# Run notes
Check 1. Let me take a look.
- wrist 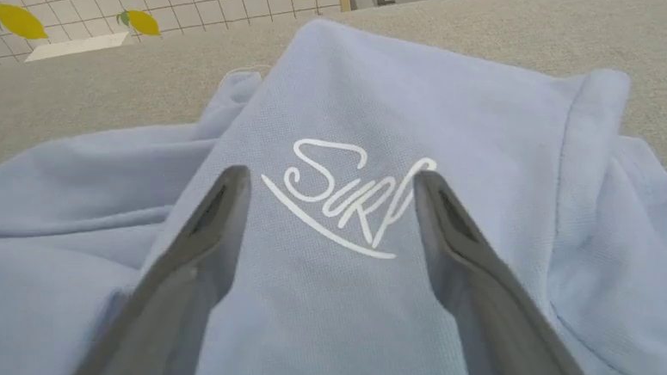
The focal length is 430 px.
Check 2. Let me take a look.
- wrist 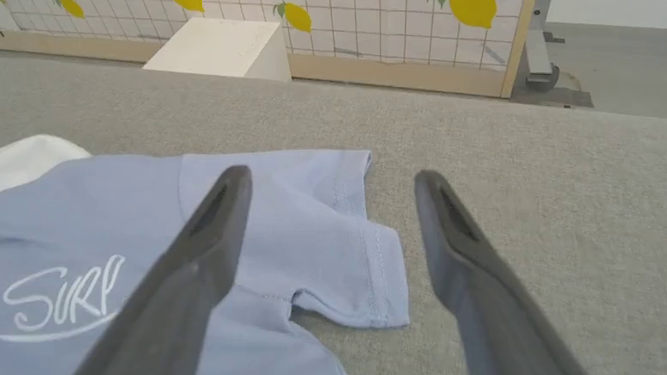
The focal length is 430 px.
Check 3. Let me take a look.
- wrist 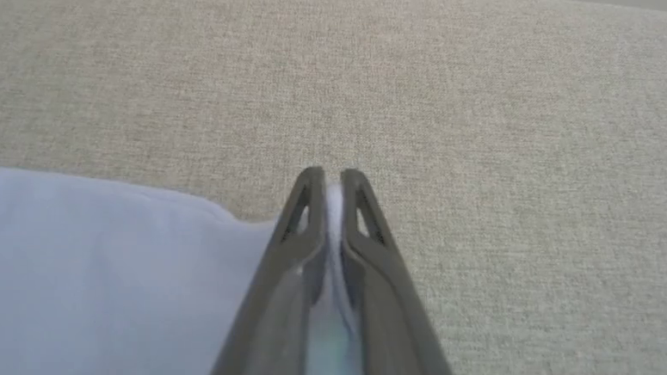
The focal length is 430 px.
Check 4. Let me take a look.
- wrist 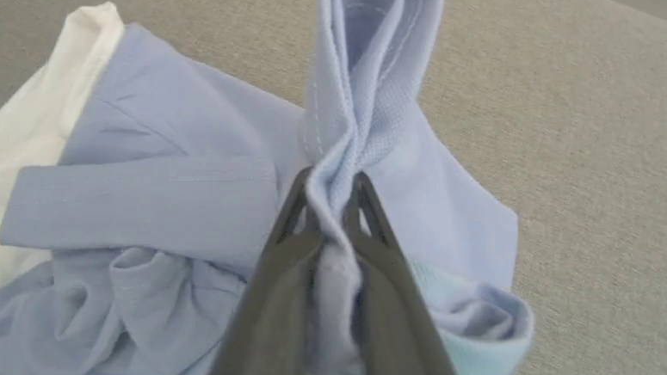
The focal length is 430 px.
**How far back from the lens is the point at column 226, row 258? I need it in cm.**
20.2cm

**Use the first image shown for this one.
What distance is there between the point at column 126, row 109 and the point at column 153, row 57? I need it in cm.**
7.9cm

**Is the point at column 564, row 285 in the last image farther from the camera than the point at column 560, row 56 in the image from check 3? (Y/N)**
Y

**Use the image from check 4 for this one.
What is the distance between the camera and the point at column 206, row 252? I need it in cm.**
20.1cm

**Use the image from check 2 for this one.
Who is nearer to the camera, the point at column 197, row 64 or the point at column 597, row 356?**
the point at column 597, row 356

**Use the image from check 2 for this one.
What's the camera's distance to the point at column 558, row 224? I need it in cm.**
24.3cm

